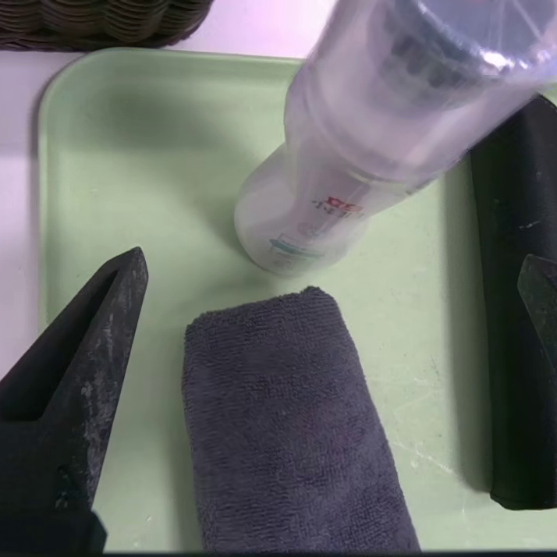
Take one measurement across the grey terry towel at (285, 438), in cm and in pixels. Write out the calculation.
Physical size ≈ 6.4 cm
Endpoints: (192, 461), (377, 416)
Apparent size = √((377 - 192)² + (461 - 416)²) = 190 px
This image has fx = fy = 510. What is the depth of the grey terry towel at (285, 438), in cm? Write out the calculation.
Depth = focal length × physical size / apparent size = 510 × 6.4 / 190 = 17.2 cm
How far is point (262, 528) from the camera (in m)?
0.154
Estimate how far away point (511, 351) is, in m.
0.205
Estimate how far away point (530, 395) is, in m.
0.197
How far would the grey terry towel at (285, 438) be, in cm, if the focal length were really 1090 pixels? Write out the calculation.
Depth = focal length × physical size / apparent size = 1090 × 6.4 / 190 = 36.7 cm
